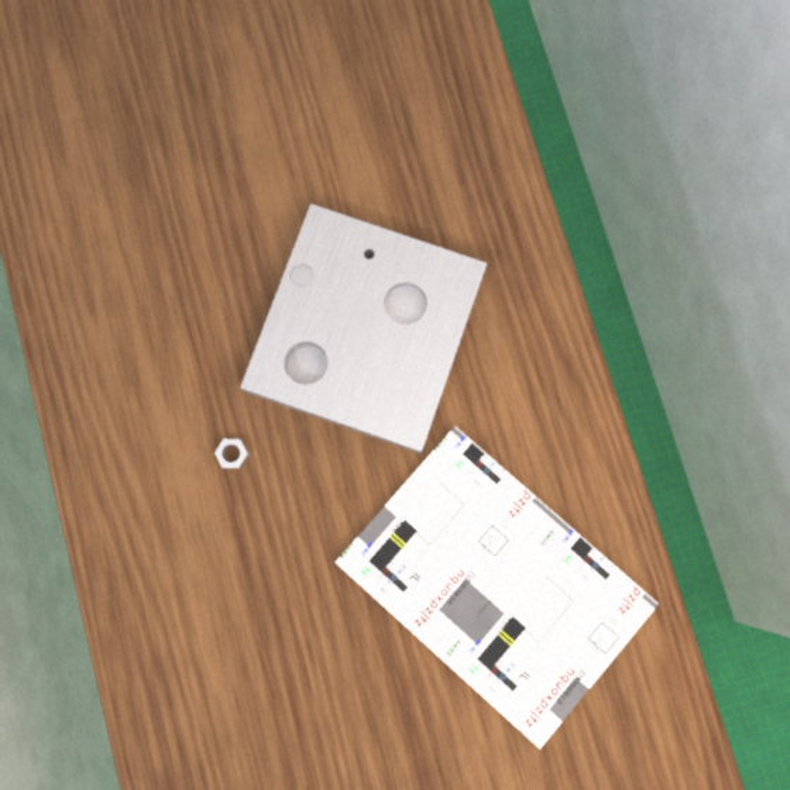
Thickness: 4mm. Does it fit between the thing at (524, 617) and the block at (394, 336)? Yes
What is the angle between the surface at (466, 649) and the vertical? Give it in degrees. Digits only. 90
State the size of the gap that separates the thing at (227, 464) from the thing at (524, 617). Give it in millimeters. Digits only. 121
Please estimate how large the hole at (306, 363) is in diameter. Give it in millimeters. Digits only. 40
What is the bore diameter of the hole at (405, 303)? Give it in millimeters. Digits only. 39
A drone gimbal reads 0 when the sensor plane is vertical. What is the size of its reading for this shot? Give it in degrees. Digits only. 82
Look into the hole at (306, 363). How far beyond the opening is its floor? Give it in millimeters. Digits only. 22
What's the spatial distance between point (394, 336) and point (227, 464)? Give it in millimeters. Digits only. 190
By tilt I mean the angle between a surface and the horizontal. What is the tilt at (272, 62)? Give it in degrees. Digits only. 0
